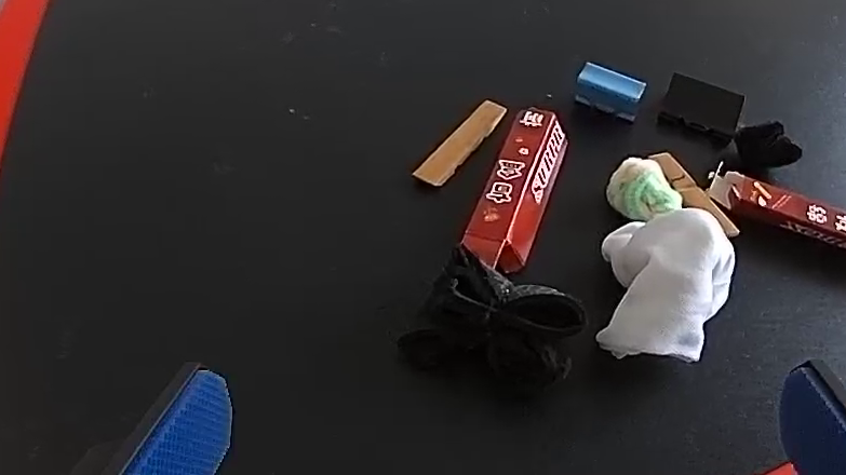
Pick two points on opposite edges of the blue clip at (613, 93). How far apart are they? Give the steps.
Real size: about 3.3 cm
Opposite edges: (575, 80), (640, 103)
Size in pixels = sqrt((640 - 575)^2 + (103 - 80)^2) = 69 px
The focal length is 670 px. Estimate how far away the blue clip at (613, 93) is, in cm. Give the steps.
Distance = focal length * real size / size in pixels = 670 * 3.3 / 69 = 32.0 cm
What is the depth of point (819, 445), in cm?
9.3
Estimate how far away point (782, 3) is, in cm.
42.4
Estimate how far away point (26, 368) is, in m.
0.207
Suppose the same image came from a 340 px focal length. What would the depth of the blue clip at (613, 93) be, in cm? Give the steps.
Distance = focal length * real size / size in pixels = 340 * 3.3 / 69 = 16.3 cm
